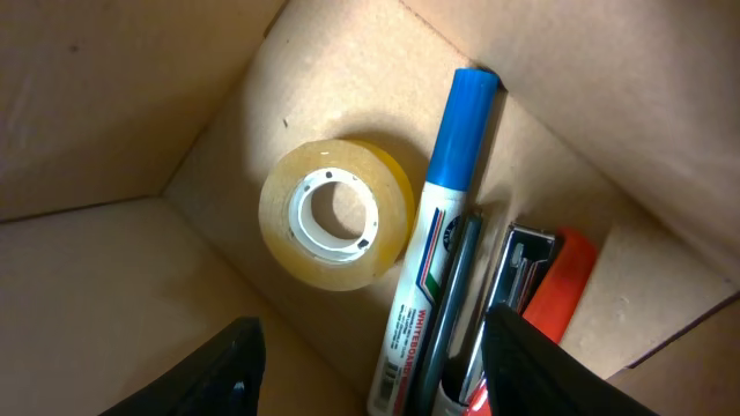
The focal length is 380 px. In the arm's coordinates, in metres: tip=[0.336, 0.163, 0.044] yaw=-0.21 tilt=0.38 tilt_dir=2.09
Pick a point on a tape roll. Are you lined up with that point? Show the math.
Tape roll: at (338, 264)
Where the gripper would land: (397, 286)
Offset right in the image: about -0.022 m
Offset up in the image: about 0.007 m
Image right, in the arm's axes = (cos(yaw), sin(yaw)) = (cos(-0.21), sin(-0.21)) = (0.978, -0.208)
Image up, in the arm's axes = (-sin(yaw), cos(yaw)) = (0.208, 0.978)
Move = offset right * image right + offset up * image up = -0.022 * (0.978, -0.208) + 0.007 * (0.208, 0.978) = (-0.020, 0.011) m
Target = tip + move = (0.336, 0.163) + (-0.020, 0.011) = (0.316, 0.174) m
Distance to move = sqrt((-0.020)^2 + 0.011^2) = 0.023 m
Lined up (within 0.02 m)? 0.023 >= 0.02, so no
